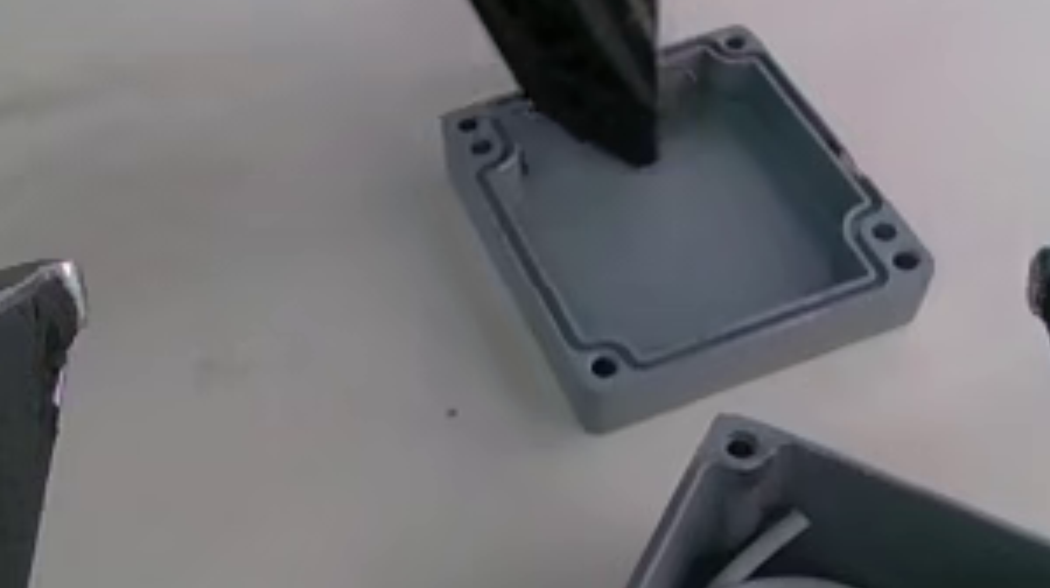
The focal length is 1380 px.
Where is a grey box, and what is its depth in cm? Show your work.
Location: (670, 281)
Edge pixels: (506, 280), (849, 157)
Apparent span = sqrt((849 - 506)^2 + (280 - 157)^2) = 364 px
Real span: about 7.4 cm
Depth = focal length * real span / apparent span = 1380 * 7.4 / 364 = 28.1 cm
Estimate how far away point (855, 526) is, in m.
0.212
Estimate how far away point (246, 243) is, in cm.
29.6
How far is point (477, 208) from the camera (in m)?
0.278
